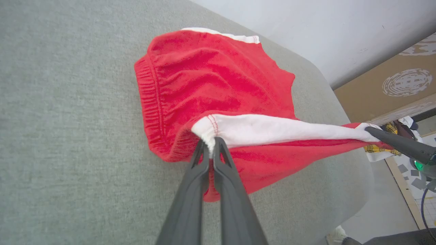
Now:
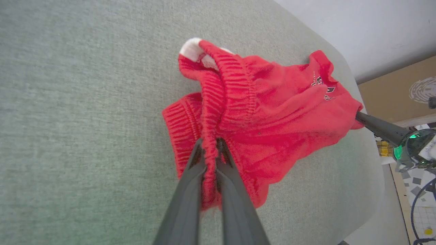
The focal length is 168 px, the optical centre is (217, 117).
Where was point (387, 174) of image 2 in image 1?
[385, 170]
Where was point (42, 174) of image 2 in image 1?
[92, 151]
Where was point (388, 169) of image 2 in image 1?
[384, 166]
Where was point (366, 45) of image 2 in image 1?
[333, 53]
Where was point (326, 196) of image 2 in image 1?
[310, 176]
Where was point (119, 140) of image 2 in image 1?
[141, 129]
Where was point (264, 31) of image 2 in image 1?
hidden
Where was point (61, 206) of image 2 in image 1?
[105, 173]
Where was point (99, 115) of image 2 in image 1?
[126, 113]
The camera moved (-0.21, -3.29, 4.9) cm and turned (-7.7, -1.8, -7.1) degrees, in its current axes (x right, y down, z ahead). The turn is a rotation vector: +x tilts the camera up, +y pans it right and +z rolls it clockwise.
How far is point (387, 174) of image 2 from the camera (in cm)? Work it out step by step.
Same point in image 1: (385, 170)
Lens distortion: too large to triangulate
Depth ≈ 139.2 cm
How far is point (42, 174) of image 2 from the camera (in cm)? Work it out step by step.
Same point in image 1: (92, 151)
Lens distortion: too large to triangulate
Depth ≈ 8.4 cm
